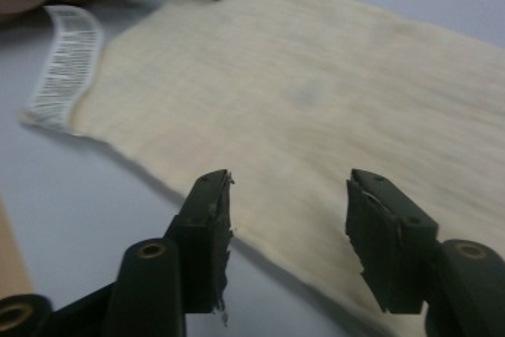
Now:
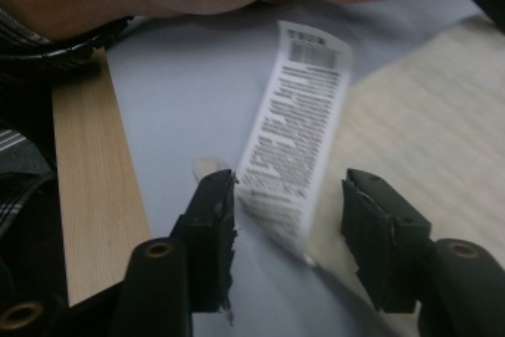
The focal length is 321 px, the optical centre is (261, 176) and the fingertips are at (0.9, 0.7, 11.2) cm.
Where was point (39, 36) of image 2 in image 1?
out of view
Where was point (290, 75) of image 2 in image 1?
[67, 41]
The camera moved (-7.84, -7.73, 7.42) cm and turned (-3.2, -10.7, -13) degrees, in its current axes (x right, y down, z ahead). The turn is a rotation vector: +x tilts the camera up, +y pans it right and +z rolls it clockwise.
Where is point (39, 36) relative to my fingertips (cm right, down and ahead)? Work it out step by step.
Match in image 1: out of view, so can't triangulate
Estimated depth: about 16.9 cm
Right of the camera: about -11.8 cm
Down from the camera: about -7.5 cm
Offset = (right, down, depth) - fingertips = (-11.8, -7.5, 16.9) - (0.9, 0.7, 11.2) = (-12.7, -8.2, 5.7) cm
Between the fingers? no
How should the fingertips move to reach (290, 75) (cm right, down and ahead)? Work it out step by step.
Match in image 1: (67, 41)
Lens distortion: small
Without the rotation = (67, 41) rotated by (3.2, 10.7, 13) degrees = (171, -1)
Shift in x = 171 - 290 = -119 px
Pixels from centre = 171 - 261 = -90 px
Depth = (focal length * move right - pixels from centre * move ahead) / shift = (321 * (-7.84) - (-90) * 7.42) / (-119) = (-2516.64 - (-667.8)) / (-119) = -1848.84 / (-119) = 15.5 cm
Right of the camera = (x - centre x) * depth / focal length = (290 - 261) * 15.5 / 321 = 1.4 cm
Down from the camera = (y - centre y) * depth / focal length = (75 - 176) * 15.5 / 321 = -4.9 cm
Offset = (right, down, depth) - fingertips = (1.4, -4.9, 15.5) - (0.9, 0.7, 11.2) = (0.5, -5.6, 4.3) cm
Between the fingers? no
